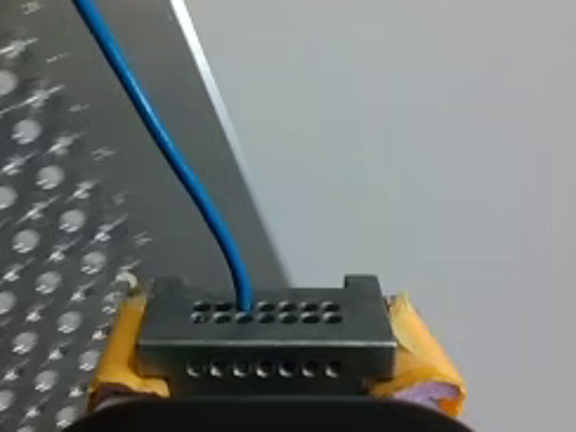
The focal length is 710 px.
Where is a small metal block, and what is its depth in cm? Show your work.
Location: (310, 345)
Edges: (140, 337), (390, 334)
Apparent size = √((390 − 140)² + (337 − 334)²) = 250 px
Real size ≈ 4.0 cm
Distance = focal length × real size ÷ apparent size = 710 × 4.0 ÷ 250 = 11.4 cm
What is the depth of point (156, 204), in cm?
29.7
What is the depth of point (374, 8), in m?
0.307
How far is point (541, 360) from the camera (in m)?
0.380
